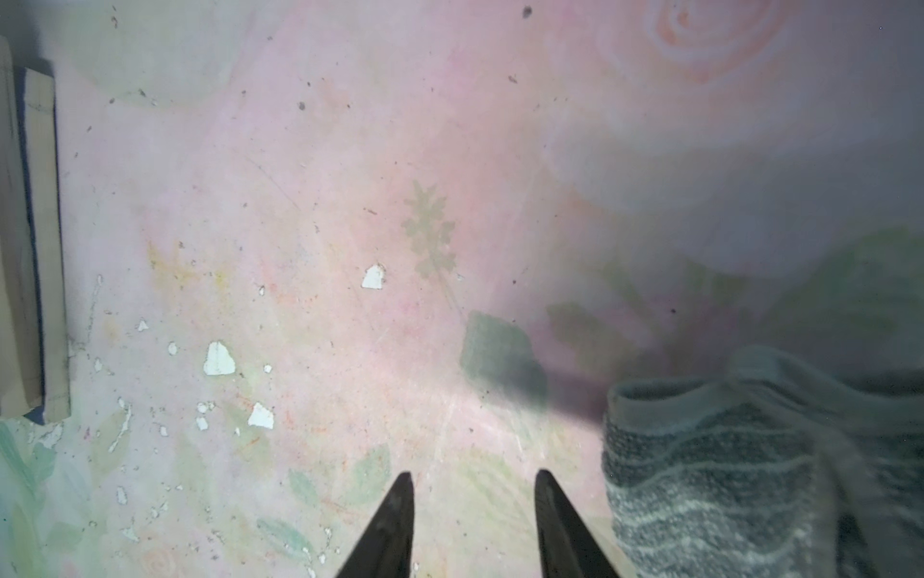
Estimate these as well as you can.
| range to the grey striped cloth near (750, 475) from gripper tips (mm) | 85 |
